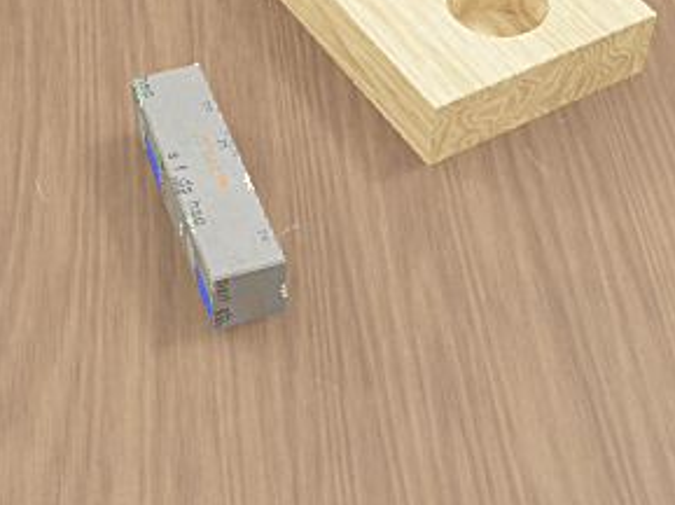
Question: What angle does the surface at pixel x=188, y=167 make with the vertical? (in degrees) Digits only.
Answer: 90

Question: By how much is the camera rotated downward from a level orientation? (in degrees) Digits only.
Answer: 50

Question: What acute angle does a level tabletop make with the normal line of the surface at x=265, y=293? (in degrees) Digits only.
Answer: 0

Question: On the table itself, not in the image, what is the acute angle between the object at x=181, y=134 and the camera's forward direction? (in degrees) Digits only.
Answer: 22

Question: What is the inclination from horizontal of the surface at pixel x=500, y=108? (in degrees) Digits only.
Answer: 90

